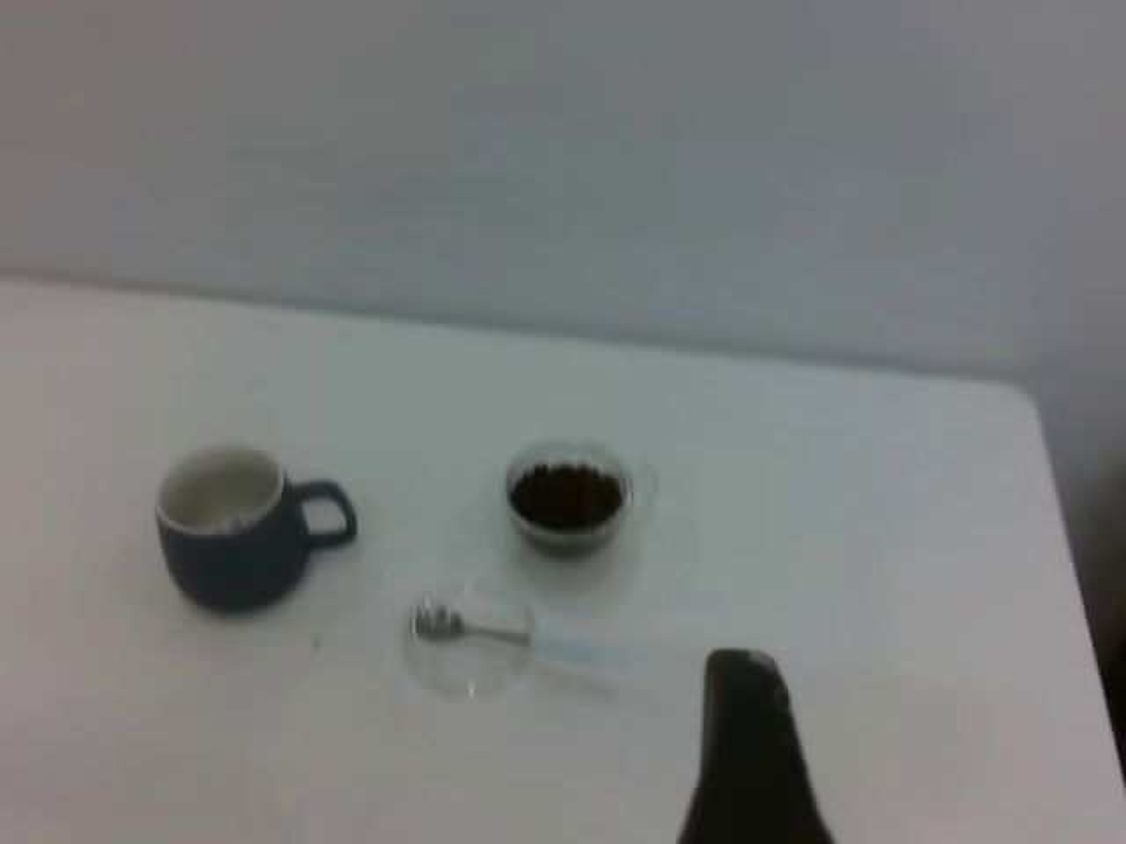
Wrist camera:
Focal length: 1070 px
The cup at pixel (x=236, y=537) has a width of 4 in.
